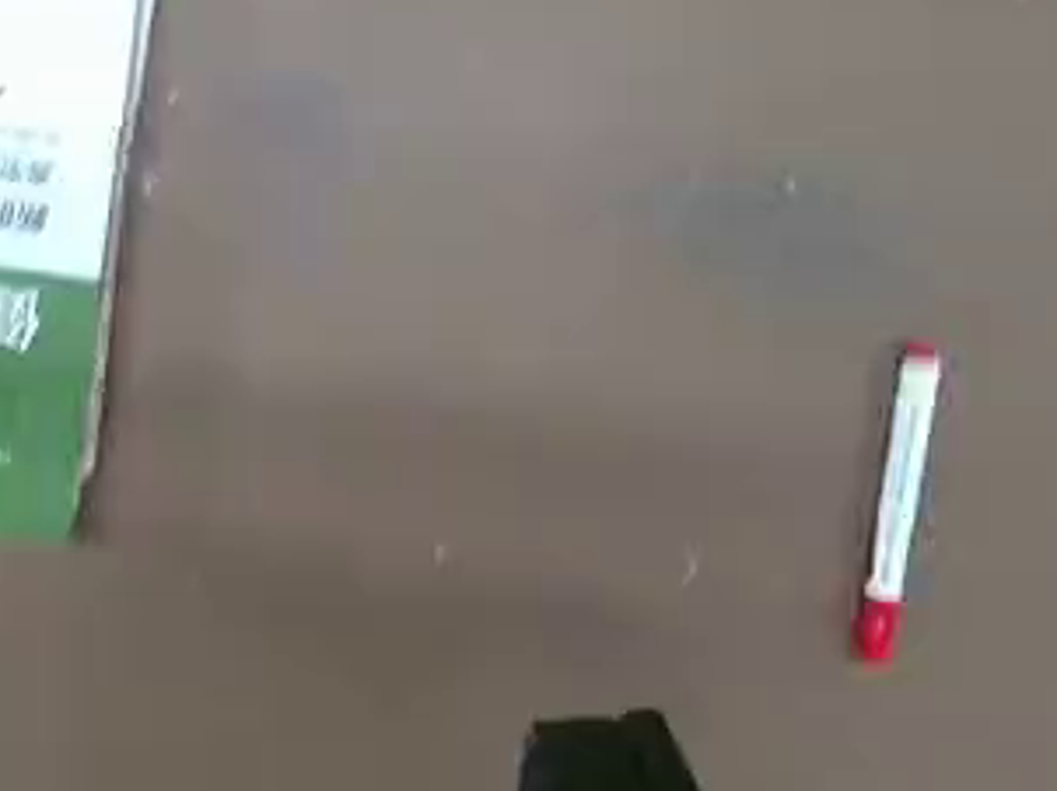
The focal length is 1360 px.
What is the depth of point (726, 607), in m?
0.607
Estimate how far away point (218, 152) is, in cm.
59.0
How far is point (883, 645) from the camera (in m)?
0.605
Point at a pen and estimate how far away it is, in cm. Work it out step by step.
Pixel: (890, 502)
Endpoints: (870, 663), (924, 345)
Span in the image = sqrt((924 - 870)**2 + (663 - 345)**2) = 323 px
Physical span ~ 14.5 cm
Distance = focal length * physical span / span in the image = 1360 * 14.5 / 323 = 61.1 cm
